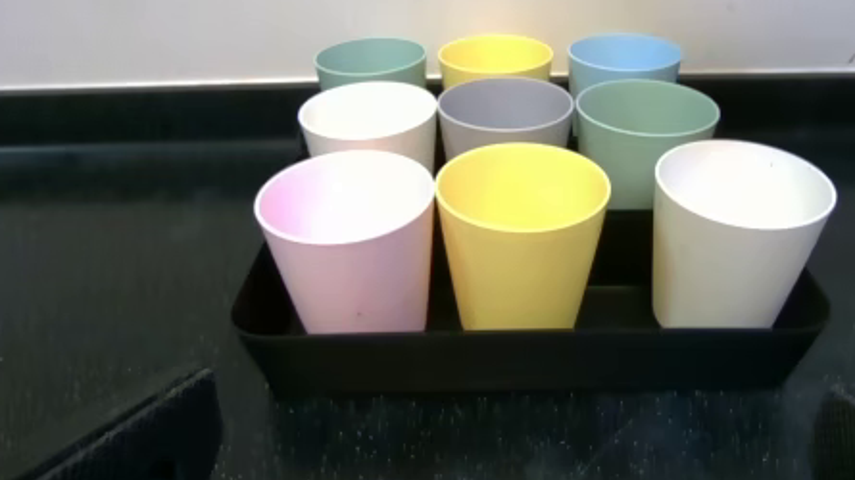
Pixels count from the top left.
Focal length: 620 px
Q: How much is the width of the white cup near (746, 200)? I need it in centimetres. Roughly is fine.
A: 7cm
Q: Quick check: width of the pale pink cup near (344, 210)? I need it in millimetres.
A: 67mm
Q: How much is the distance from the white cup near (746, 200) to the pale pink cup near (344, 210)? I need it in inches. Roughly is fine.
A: 7in
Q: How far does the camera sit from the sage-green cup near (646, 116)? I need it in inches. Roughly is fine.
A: 14in
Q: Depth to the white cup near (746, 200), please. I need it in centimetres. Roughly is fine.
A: 29cm
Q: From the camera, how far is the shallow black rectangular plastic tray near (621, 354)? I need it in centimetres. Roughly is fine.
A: 28cm
